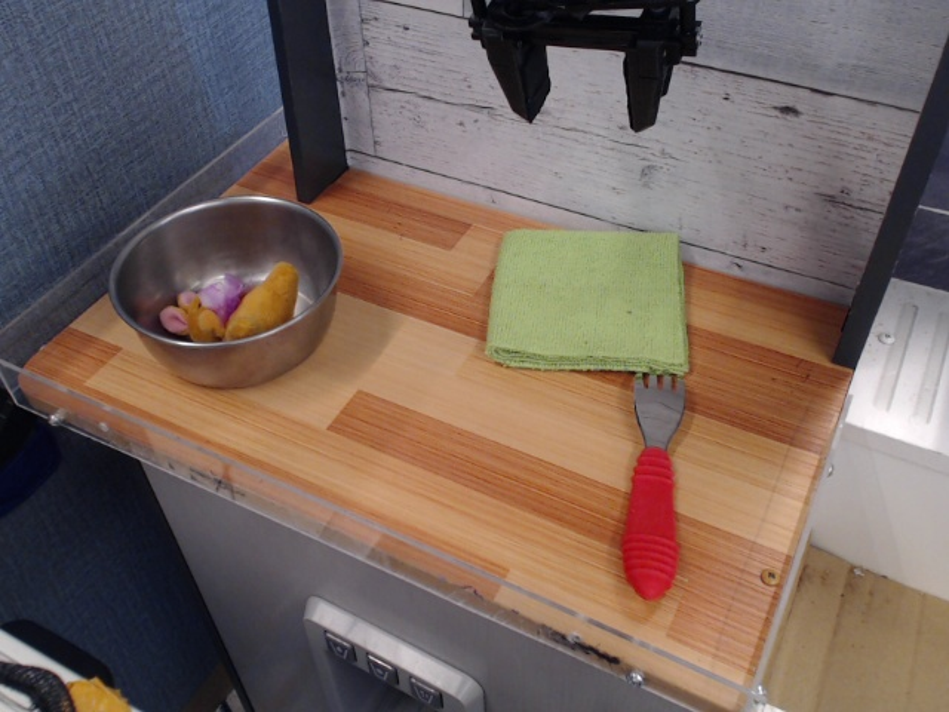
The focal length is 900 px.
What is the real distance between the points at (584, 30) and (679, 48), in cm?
4.1
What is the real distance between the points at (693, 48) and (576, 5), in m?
0.051
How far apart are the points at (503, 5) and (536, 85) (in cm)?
4.4
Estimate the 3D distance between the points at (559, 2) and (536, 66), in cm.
5.5
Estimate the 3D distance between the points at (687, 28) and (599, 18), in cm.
3.9
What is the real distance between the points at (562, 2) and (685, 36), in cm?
5.2
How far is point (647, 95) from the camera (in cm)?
38.5
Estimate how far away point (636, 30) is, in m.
0.373
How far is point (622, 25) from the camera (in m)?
0.376
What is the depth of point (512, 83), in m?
0.408
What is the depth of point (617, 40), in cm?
37.8
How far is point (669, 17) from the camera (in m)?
0.366
